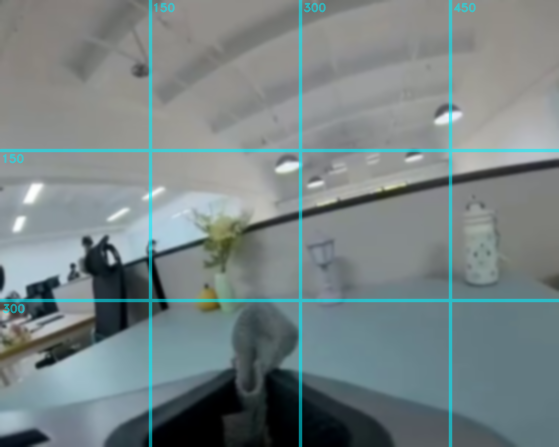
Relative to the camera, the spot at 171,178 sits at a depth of 3.1 metres.
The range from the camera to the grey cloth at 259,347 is 0.1 metres.
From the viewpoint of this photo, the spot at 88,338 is 0.9 metres away.
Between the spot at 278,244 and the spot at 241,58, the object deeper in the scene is the spot at 241,58.
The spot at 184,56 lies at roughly 2.5 metres from the camera.
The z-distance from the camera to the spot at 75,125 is 1.9 metres.
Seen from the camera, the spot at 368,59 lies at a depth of 3.4 metres.
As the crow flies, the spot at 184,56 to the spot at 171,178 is 1.8 metres.
